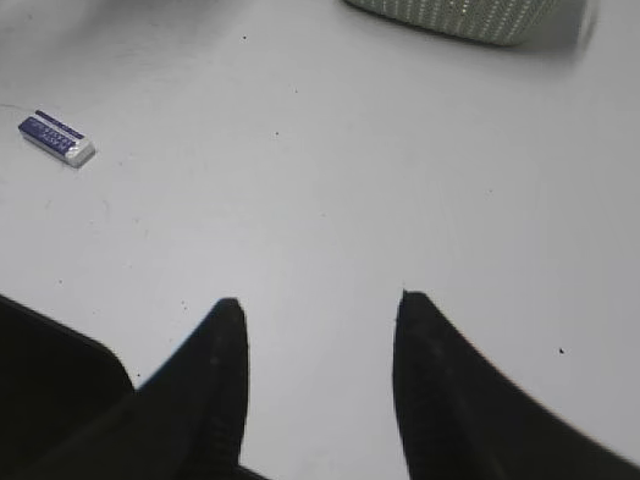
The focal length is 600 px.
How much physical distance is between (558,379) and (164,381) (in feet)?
1.031

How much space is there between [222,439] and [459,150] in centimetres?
37.1

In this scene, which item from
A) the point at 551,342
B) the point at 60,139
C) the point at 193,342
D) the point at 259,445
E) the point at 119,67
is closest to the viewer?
the point at 193,342

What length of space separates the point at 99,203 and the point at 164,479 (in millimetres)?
359

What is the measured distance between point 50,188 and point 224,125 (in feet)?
0.407

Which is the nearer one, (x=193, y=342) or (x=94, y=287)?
(x=193, y=342)

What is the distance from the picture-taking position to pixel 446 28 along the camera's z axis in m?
0.487

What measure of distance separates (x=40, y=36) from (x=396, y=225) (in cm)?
31.8

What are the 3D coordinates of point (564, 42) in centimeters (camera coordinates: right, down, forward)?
(20.7, -16.8, 50.2)

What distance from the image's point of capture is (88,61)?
0.461 m

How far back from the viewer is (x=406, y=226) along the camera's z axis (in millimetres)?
398

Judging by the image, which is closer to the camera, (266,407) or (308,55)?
(266,407)

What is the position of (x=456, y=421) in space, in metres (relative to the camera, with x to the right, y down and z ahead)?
(0.018, 0.024, 0.080)

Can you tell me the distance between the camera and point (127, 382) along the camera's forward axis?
0.340 m

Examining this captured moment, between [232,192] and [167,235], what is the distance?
52 millimetres

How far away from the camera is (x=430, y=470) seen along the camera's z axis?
95 mm

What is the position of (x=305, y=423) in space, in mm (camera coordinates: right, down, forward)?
(-8, 100, 331)

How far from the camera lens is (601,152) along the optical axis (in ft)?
1.446

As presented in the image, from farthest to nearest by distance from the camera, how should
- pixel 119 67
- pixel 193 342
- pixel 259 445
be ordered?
pixel 119 67 > pixel 259 445 > pixel 193 342

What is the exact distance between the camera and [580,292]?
14.94 inches

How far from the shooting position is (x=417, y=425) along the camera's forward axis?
10.3cm

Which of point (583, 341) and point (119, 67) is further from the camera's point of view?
point (119, 67)

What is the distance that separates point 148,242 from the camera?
38.4 centimetres
